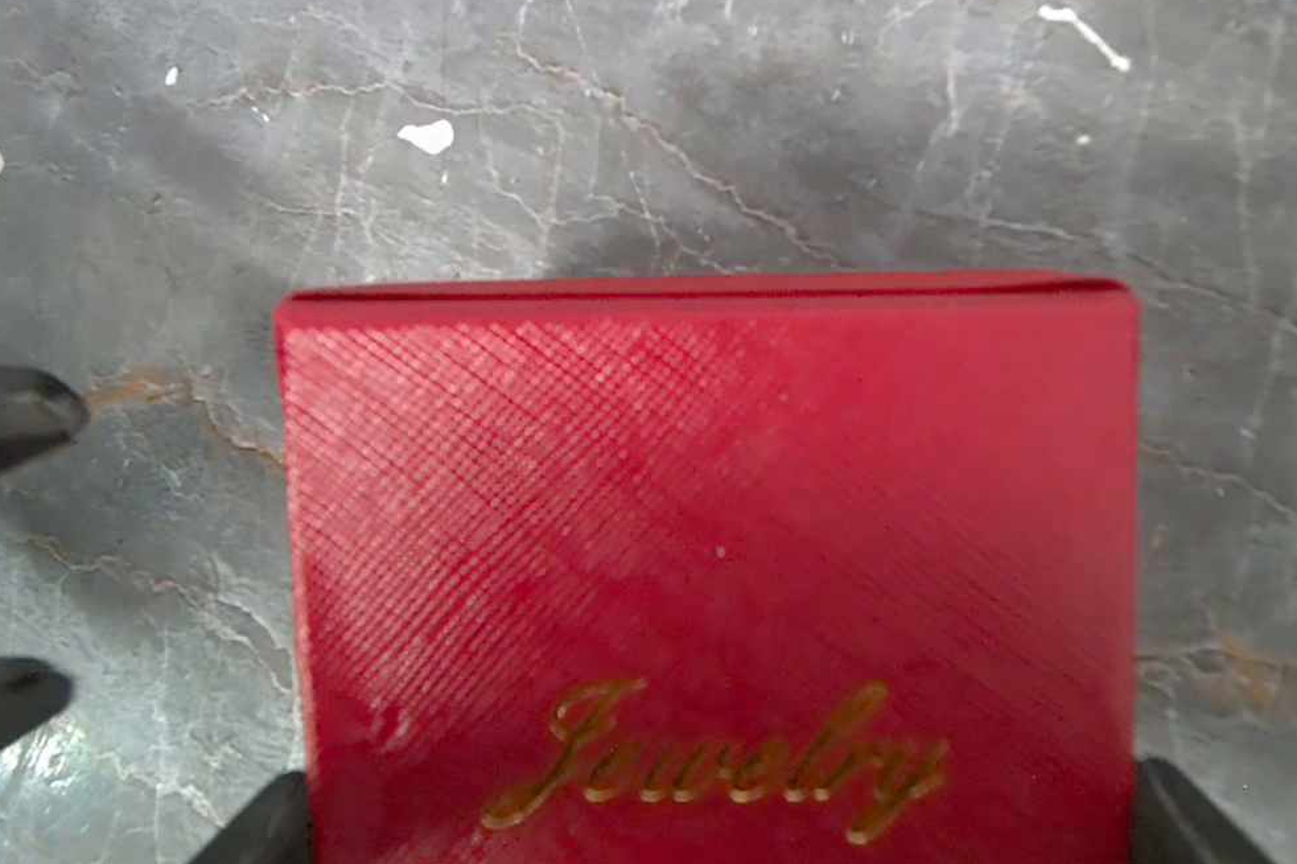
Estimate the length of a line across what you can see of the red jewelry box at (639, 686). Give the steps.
Actual size ≈ 8.0 cm
Edge pixels: (304, 686), (1132, 686)
Apparent size = 1132 − 304 = 828 px
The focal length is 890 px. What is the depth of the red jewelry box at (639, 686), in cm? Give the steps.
Depth = focal length × actual size / apparent size = 890 × 8.0 / 828 = 8.6 cm
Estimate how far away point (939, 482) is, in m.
0.085
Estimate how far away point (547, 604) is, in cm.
8.4
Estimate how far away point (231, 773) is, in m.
0.181
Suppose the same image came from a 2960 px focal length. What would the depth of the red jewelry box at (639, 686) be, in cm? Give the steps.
Depth = focal length × actual size / apparent size = 2960 × 8.0 / 828 = 28.6 cm
